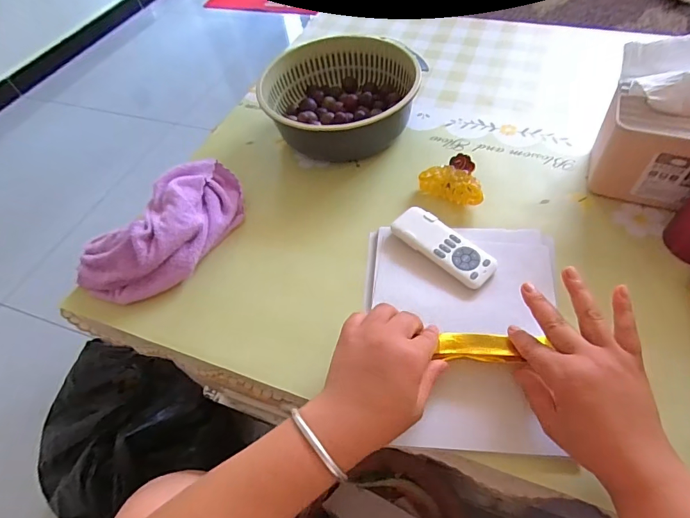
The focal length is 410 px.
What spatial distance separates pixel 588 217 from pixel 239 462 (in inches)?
17.73

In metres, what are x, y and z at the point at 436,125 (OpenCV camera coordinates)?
(0.139, -0.199, 0.608)

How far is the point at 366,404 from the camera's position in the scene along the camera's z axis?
0.31 metres

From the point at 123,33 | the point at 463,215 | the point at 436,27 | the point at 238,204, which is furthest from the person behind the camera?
the point at 123,33

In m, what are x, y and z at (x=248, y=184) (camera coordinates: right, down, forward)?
(-0.130, -0.101, 0.573)

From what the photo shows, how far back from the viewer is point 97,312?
1.598 feet

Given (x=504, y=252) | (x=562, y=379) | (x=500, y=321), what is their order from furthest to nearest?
(x=504, y=252) > (x=500, y=321) > (x=562, y=379)

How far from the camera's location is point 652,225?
0.45 m

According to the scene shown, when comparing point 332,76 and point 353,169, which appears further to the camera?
point 332,76

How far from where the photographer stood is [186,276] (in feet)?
1.61

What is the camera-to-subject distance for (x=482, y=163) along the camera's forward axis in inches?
21.63

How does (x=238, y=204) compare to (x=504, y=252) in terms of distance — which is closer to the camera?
(x=504, y=252)

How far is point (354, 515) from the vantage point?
599 mm

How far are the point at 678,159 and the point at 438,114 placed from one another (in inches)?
12.61

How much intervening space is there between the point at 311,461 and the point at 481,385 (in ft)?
0.55

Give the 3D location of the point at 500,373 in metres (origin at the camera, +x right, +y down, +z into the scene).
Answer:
(0.143, 0.105, 0.367)

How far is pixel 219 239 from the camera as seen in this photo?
1.689 ft

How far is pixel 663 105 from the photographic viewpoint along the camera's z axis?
1.351ft

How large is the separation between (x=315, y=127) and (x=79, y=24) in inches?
93.39

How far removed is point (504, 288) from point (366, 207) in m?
0.22

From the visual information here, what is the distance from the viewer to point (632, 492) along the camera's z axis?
0.26 metres

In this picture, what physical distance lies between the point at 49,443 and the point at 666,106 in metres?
1.07
